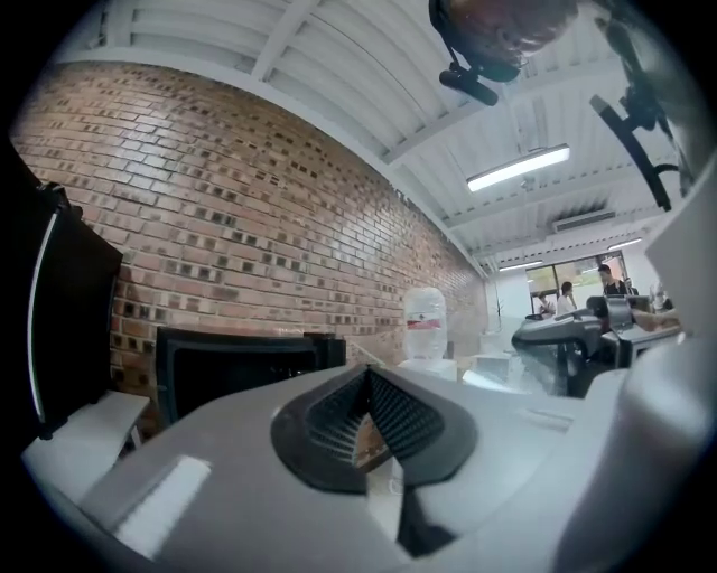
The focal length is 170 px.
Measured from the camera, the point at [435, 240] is 78.6 in away.
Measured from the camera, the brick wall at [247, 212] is 23.7 in away.
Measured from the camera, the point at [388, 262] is 48.0 in away.
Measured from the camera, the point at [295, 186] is 30.5 in away.
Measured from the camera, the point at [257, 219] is 24.8 in away.
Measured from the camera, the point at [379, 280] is 44.0 in away.
